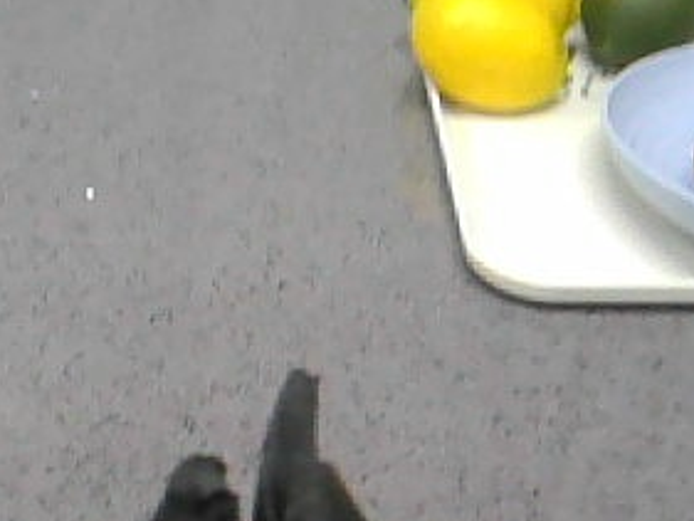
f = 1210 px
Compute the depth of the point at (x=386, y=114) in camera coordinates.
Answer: Close to 0.627 m.
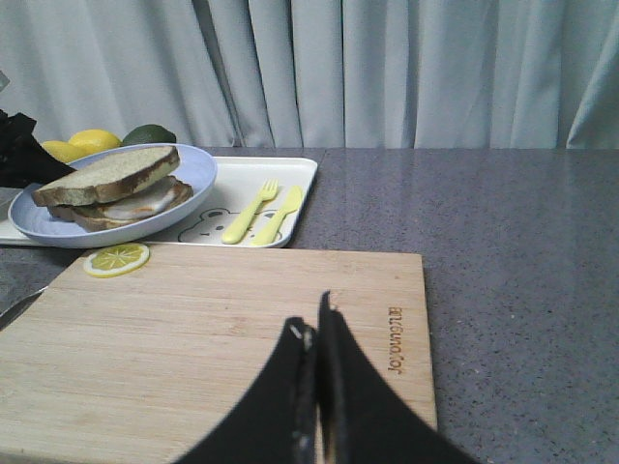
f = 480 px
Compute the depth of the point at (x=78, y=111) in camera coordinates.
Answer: Close to 0.837 m.
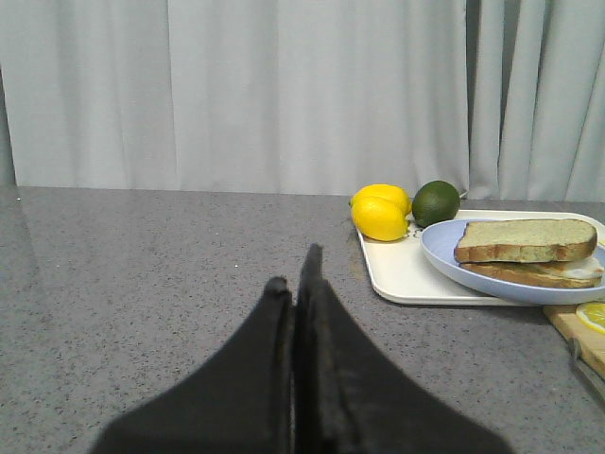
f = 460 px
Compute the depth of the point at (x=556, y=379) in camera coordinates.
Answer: Close to 0.406 m.
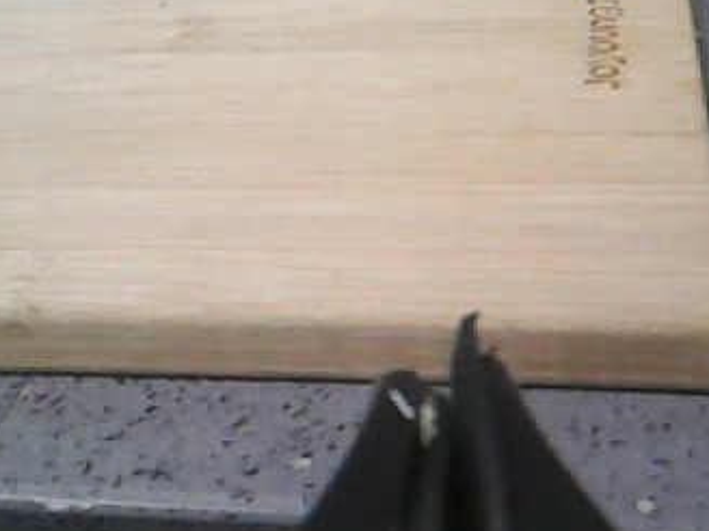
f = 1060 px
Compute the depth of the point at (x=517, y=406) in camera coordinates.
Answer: Close to 0.102 m.
